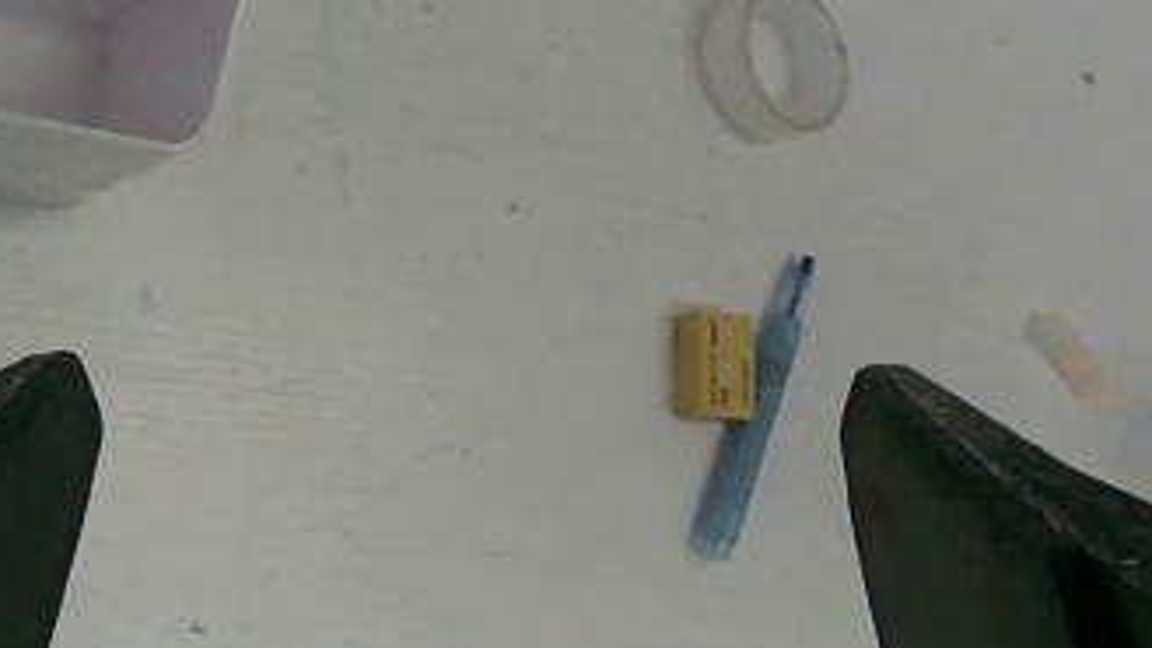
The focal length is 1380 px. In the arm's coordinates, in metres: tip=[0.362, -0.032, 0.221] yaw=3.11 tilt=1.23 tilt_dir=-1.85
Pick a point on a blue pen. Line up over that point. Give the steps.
Blue pen: pixel (730, 488)
Spot straight below the gripper: (4, 504)
Gap right in the picture ≈ 0.211 m
Gap up in the picture ≈ 0.014 m
Picture right, in the arm's axes = (cos(yaw), sin(yaw)) = (cos(3.11), sin(3.11)) = (-1.000, 0.032)
Picture up, in the arm's axes = (-sin(yaw), cos(yaw)) = (-0.032, -1.000)
Move = gap right × picture right + gap up × picture up = 0.211 × (-1.000, 0.032) + 0.014 × (-0.032, -1.000) = (-0.211, -0.007) m
Goal = tip + move = (0.362, -0.032) + (-0.211, -0.007) = (0.151, -0.039) m
Distance to move = √((-0.211)² + (-0.007)²) = 0.211 m
Lined up to begin with (within 0.02 m)? 0.211 ≥ 0.02, so no
